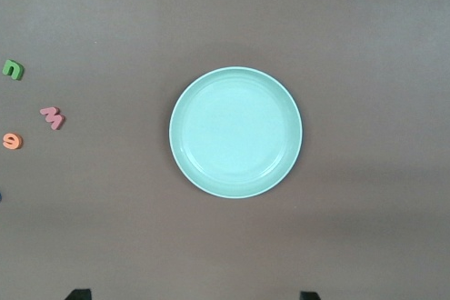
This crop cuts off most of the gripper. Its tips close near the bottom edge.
Query: How far to the side of the end effector does the blue plate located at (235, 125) lie? [centimeters] Return JSON. Count right as positive.
Result: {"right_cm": 3.4}
Query: How far must I push the gripper forward so the fingertips line up with the blue plate? [centimeters] Return JSON.
Result: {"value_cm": 39.1}
Query: wrist camera vertical offset from the tool axis to the blue plate
[centimeters] Return JSON. Positive means up.
Result: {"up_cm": 8.6}
